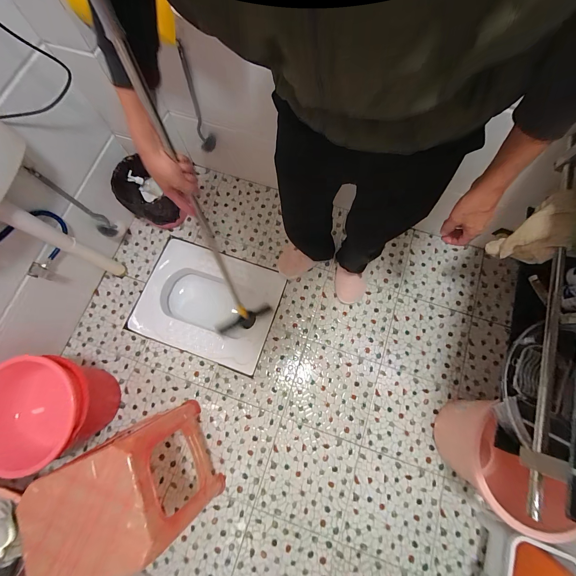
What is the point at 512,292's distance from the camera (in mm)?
1102

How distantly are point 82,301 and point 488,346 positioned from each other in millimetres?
1621

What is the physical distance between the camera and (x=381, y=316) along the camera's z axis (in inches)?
44.26

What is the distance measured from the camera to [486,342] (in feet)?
3.529

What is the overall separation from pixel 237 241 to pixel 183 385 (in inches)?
24.51

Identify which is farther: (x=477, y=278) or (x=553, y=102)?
(x=477, y=278)

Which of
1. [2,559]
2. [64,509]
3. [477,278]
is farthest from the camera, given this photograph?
[477,278]

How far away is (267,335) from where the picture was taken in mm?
1116

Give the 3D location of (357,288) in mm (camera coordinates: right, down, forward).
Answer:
(269, 3, 1077)

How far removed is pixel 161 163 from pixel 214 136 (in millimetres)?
692

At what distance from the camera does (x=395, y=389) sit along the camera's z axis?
1.054 m

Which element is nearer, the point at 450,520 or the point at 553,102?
the point at 553,102

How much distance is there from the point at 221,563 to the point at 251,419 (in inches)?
16.93

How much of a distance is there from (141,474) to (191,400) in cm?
42.1

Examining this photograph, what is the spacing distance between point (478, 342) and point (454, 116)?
3.214 ft

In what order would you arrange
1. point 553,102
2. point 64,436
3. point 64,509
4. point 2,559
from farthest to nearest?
point 64,436
point 2,559
point 64,509
point 553,102

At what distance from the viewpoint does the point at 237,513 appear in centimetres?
94.4

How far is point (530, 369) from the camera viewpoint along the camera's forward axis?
595 mm

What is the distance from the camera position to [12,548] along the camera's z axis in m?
0.703

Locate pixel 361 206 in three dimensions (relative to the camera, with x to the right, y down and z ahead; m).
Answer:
(0.203, -0.225, 0.767)

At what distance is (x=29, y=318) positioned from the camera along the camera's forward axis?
94.6cm

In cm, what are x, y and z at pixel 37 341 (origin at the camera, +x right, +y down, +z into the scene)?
(-88.0, 18.7, 98.2)

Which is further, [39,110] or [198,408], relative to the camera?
[198,408]
